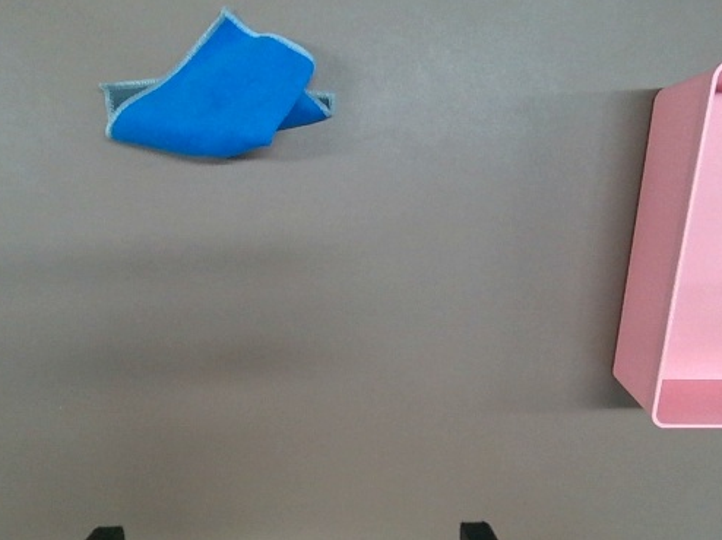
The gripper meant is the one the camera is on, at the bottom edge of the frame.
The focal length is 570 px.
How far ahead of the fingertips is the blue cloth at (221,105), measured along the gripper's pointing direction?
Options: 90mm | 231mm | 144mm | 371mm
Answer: 371mm
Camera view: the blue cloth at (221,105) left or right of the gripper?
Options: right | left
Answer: left
